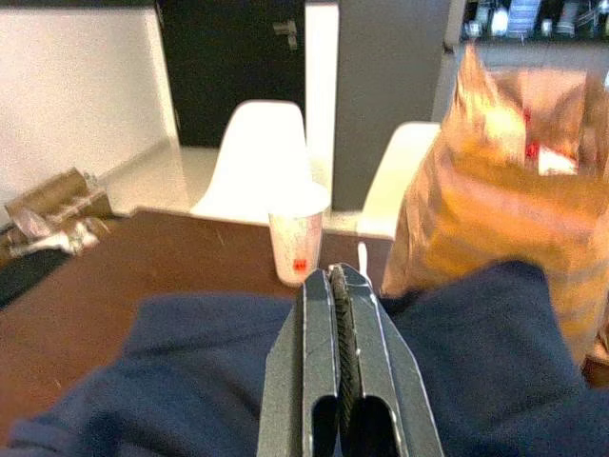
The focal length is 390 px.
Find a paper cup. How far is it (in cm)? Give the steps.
Pixel: (297, 211)
Edges: (270, 234), (321, 234)
Apparent size = 321 - 270 = 51 px
Actual size ≈ 6.5 cm
Distance = focal length · actual size / apparent size = 390 · 6.5 / 51 = 49.7 cm
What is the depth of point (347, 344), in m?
0.077
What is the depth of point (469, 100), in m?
0.289
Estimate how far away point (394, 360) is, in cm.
7.3
